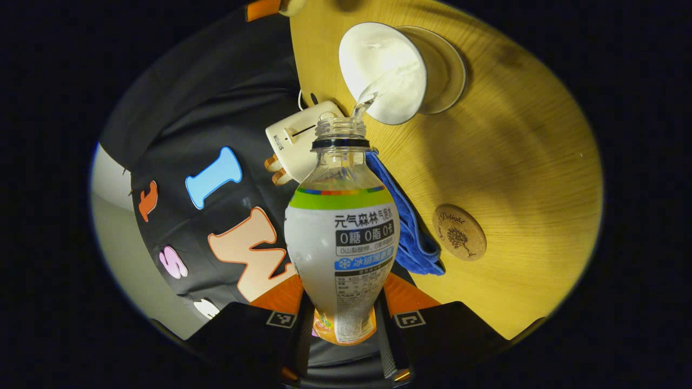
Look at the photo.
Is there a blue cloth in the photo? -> Yes, there is.
how far behind the bottle at (340, 237), depth-wise, is the rumpled blue terry cloth at (413, 237) in centimeters? Tell me briefly. -> Around 25.1 centimetres, I think.
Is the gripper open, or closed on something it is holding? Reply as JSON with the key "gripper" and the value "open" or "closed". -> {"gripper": "closed"}
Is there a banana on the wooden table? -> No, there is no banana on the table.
Tell me how far into the scene the round wooden coaster at (459, 232) sits, measured from the camera. (in centimeters) Tell me briefly. -> It's 20.7 centimetres away.
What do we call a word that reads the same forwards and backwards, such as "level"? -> It is called a palindrome.
